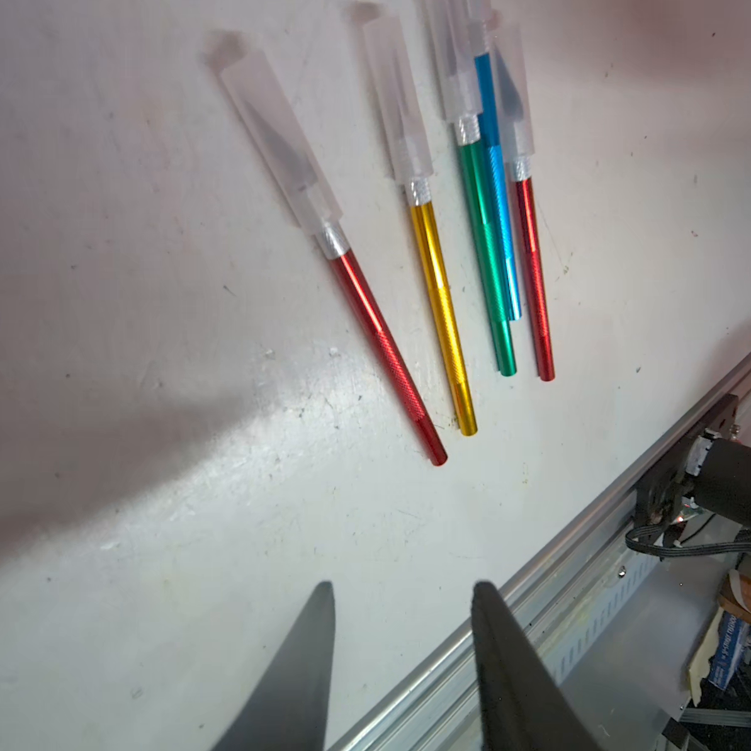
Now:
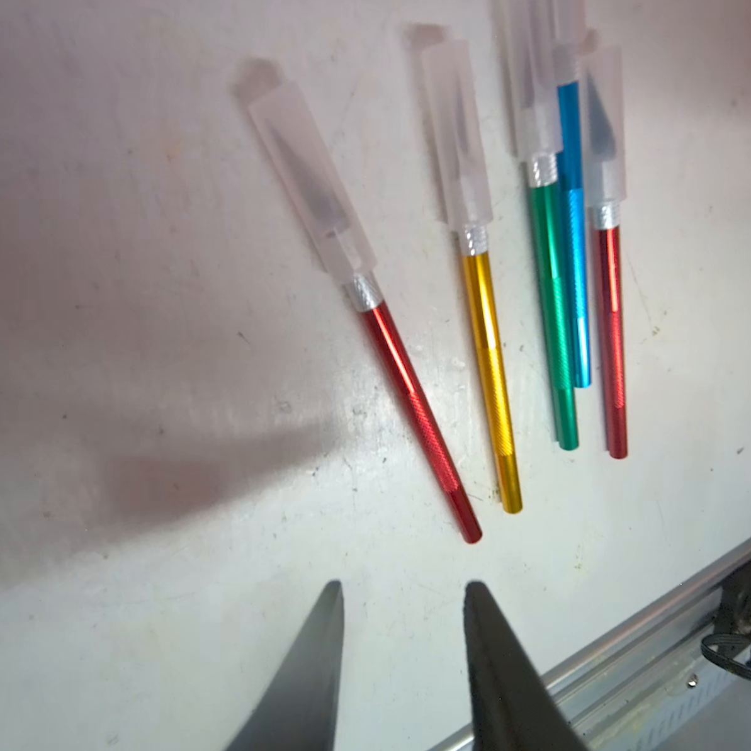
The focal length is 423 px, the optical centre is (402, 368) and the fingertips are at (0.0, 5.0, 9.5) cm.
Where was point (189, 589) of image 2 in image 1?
[198, 535]
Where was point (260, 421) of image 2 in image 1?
[249, 368]
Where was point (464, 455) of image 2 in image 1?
[426, 388]
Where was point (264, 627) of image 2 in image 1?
[267, 565]
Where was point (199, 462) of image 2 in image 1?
[197, 411]
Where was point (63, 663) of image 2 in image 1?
[84, 622]
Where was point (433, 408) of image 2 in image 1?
[399, 346]
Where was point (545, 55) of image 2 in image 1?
[462, 30]
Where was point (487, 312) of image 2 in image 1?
[434, 256]
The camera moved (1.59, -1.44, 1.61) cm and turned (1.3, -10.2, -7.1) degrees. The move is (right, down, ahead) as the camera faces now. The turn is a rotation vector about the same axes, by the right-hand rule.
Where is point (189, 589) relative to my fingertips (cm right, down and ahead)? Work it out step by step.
Same point in image 1: (198, 535)
Lens distortion: small
With the camera's turn undone = (198, 535) rotated by (-1.3, 10.2, 7.1) degrees = (265, 514)
Shift in x = 265 - 189 = 76 px
Pixels from centre = 265 - 402 = -137 px
Depth = (focal length × move right - pixels from centre × move ahead) / shift = (423 × 1.59 - (-137) × 1.61) / 76 = (672.57 - (-220.57)) / 76 = 893.14 / 76 = 11.8 cm
Right of the camera ≈ -6.0 cm
Down from the camera ≈ 5.8 cm
From the fingertips = (right, down, depth) - fingertips = (-6.0, 5.8, 11.8) - (0.0, 5.0, 9.5) = (-6.0, 0.8, 2.3) cm
If I closed now, would that point be between the fingertips? no
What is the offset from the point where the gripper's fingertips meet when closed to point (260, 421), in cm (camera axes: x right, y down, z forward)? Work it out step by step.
Same point in image 1: (249, 368)
Lens distortion: small
With the camera's turn undone = (249, 368) rotated by (-1.3, 10.2, 7.1) degrees = (330, 364)
Shift in x = 330 - 260 = 70 px
Pixels from centre = 330 - 402 = -72 px
Depth = (focal length × move right - pixels from centre × move ahead) / shift = (423 × 1.59 - (-72) × 1.61) / 70 = (672.57 - (-115.92)) / 70 = 788.49 / 70 = 11.3 cm
Right of the camera = (x - centre x) × depth / focal length = (260 - 402) × 11.3 / 423 = -3.8 cm
Down from the camera = (y - centre y) × depth / focal length = (421 - 368) × 11.3 / 423 = 1.4 cm
From the fingertips = (right, down, depth) - fingertips = (-3.8, 1.4, 11.3) - (0.0, 5.0, 9.5) = (-3.8, -3.6, 1.8) cm
If I closed now, would that point be between the fingertips? no
